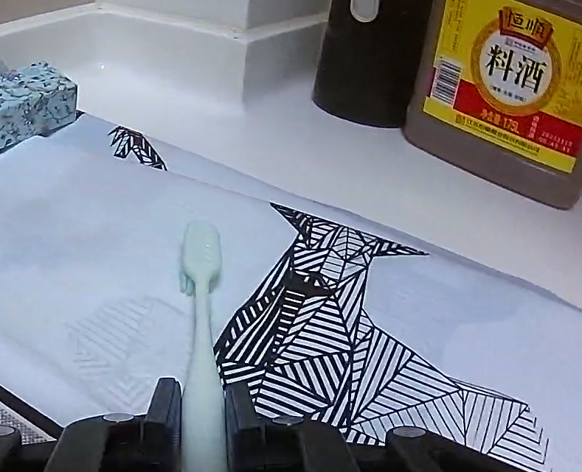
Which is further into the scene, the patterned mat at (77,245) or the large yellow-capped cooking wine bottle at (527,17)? the large yellow-capped cooking wine bottle
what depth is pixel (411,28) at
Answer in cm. 37.4 cm
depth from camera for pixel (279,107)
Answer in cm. 42.4 cm
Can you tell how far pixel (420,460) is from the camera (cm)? 8.2 cm
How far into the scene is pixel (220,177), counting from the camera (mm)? 281 mm
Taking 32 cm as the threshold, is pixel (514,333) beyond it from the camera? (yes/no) no
